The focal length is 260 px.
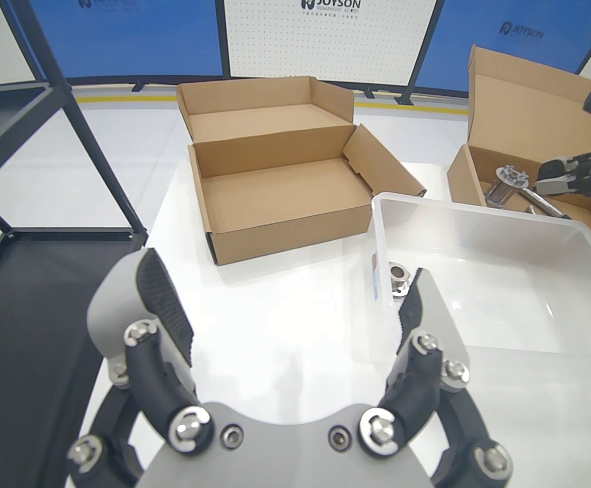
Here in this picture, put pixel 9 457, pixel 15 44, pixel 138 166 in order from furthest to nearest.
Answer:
pixel 15 44 → pixel 138 166 → pixel 9 457

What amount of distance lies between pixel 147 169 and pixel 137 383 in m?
1.623

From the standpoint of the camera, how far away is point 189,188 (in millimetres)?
455

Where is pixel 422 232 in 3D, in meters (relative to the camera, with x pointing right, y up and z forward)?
(0.177, 0.015, 0.376)

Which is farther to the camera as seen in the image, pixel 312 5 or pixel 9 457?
pixel 312 5

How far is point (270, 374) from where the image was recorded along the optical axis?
0.273 m

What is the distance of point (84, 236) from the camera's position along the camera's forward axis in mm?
586

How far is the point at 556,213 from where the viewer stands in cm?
48.4

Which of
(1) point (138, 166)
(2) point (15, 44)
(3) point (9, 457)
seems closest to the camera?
(3) point (9, 457)

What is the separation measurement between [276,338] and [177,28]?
218.0 centimetres

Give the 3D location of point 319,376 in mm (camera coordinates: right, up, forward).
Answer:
(27, -146, 278)

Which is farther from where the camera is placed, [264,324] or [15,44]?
[15,44]

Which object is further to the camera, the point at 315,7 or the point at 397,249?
the point at 315,7

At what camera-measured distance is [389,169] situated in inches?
17.16

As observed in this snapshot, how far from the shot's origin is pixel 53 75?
13.43 inches

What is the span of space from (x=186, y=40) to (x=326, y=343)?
7.167ft

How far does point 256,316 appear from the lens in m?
0.313

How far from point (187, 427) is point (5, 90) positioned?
60.8cm

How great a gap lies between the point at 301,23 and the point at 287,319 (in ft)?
6.498

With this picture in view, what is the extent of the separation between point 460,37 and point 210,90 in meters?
2.139

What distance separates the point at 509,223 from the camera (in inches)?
13.67

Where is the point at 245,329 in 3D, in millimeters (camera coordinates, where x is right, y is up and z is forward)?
(-60, -102, 302)

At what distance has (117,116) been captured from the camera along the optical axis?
1.732m
